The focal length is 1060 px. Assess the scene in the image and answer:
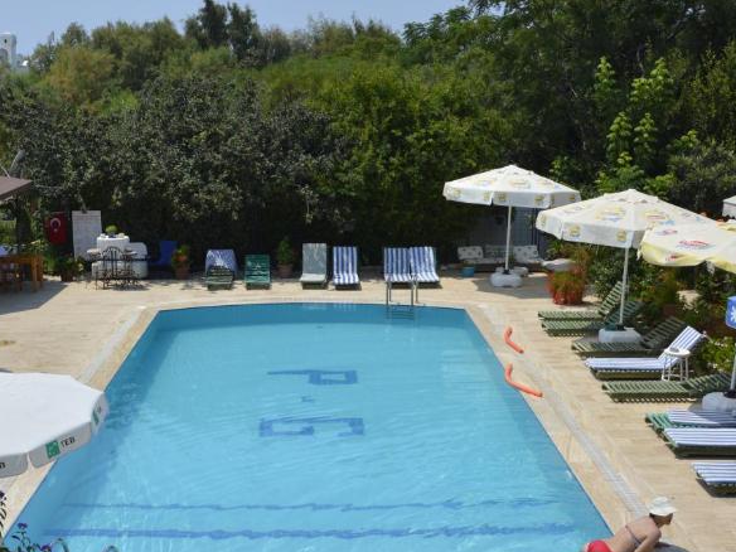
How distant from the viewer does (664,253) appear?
15635mm

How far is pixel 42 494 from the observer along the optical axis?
41.6 feet

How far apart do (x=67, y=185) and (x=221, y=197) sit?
4063 mm

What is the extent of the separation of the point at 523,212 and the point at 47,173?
12.6 meters

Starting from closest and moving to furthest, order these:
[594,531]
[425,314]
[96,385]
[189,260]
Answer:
1. [594,531]
2. [96,385]
3. [425,314]
4. [189,260]

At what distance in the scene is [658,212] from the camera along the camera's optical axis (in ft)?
60.7

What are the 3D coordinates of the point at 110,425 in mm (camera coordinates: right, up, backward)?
(-3908, -2264, -15854)

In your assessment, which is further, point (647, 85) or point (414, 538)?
point (647, 85)

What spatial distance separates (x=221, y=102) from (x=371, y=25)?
168 ft

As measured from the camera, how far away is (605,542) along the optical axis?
10.8 m

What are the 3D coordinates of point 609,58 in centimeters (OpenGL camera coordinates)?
(699, 632, -3127)

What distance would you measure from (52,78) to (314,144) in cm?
3724

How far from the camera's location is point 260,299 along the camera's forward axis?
23.9m

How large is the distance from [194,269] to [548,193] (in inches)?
374

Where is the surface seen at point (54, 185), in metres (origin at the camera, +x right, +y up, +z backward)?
(-8.06, 2.32, -26.91)

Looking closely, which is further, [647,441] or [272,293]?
[272,293]

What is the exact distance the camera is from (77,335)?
65.5 feet

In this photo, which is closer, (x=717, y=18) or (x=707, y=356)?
(x=707, y=356)

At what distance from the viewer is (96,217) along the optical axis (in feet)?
86.9

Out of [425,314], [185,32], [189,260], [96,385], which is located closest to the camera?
[96,385]

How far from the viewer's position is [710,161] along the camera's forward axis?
27005 mm

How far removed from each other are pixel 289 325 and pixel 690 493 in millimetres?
11951

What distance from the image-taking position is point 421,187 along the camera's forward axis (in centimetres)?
2720
